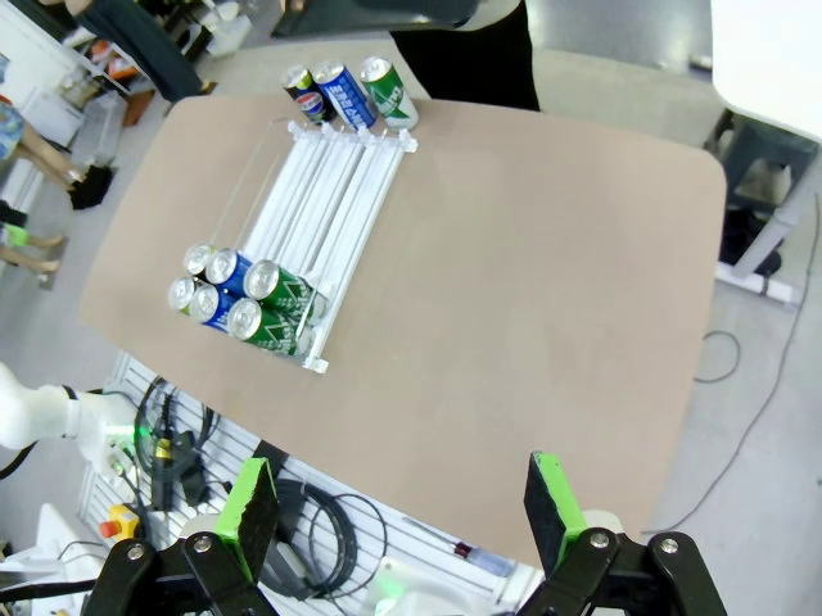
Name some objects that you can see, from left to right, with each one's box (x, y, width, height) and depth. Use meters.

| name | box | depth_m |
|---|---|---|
| red emergency stop button | [99, 521, 22, 17] | 0.777 |
| blue soda can | [189, 284, 49, 48] | 0.561 |
| blue soda can | [206, 248, 46, 50] | 0.565 |
| green soda can | [227, 298, 86, 57] | 0.532 |
| white can rack | [240, 122, 177, 251] | 0.714 |
| green soda can | [243, 259, 86, 66] | 0.539 |
| black soda can | [283, 65, 54, 59] | 0.669 |
| blue soda can | [313, 60, 63, 70] | 0.627 |
| green soda can | [361, 56, 58, 74] | 0.592 |
| screwdriver | [403, 516, 112, 62] | 0.623 |

